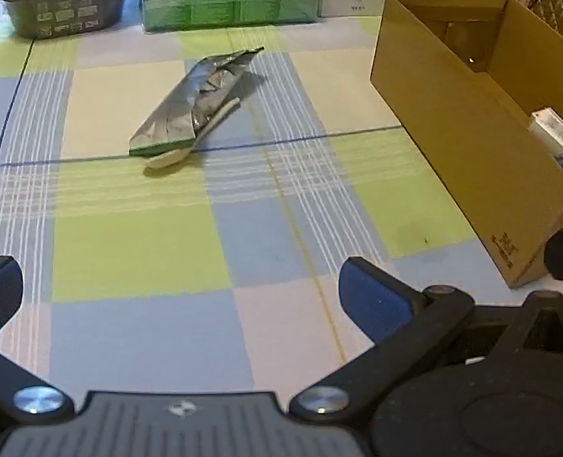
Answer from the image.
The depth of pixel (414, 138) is 54.9 cm.
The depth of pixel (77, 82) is 54.9 cm.
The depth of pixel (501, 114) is 39.4 cm.
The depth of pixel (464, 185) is 47.5 cm.
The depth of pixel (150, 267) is 40.2 cm.
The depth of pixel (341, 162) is 51.6 cm.
